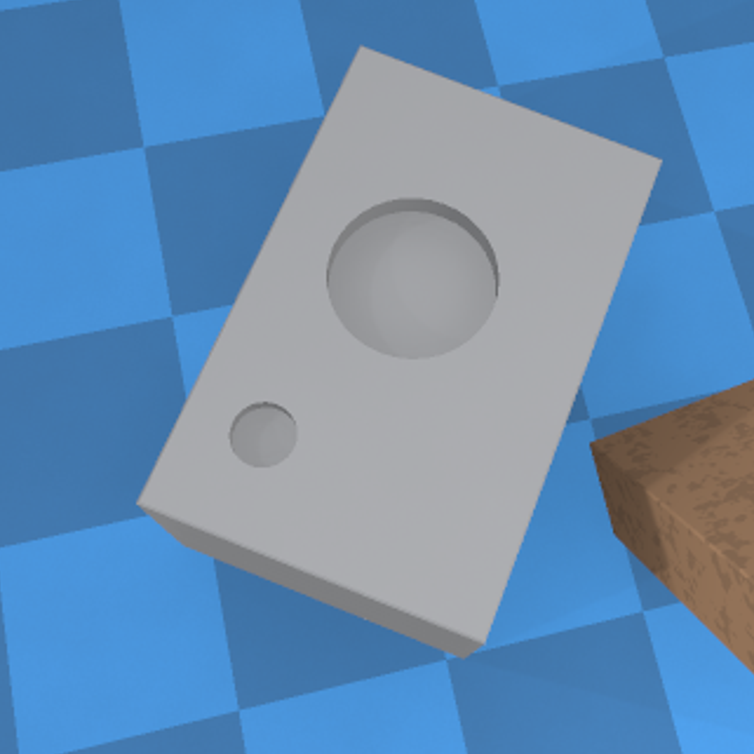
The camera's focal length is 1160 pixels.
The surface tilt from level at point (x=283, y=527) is 0 degrees.
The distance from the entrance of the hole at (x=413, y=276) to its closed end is 0.7 cm.
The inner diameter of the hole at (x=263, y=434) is 1.3 cm.
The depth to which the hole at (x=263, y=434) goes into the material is 0.4 cm.
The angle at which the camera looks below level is 74 degrees.
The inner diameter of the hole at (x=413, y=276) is 3.4 cm.
